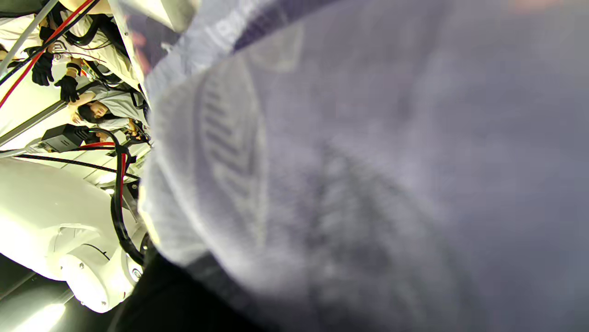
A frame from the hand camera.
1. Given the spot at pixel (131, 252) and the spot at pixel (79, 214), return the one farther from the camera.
The spot at pixel (79, 214).
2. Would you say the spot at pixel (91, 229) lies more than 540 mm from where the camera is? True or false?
False.
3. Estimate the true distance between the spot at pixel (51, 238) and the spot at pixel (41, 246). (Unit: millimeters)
About 12 mm.
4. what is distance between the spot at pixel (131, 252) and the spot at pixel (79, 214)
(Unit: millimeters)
About 89 mm.
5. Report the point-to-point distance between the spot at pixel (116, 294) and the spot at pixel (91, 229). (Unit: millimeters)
About 69 mm.
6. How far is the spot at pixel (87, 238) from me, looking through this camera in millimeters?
About 249 mm.
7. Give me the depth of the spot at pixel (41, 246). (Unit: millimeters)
About 242 mm.
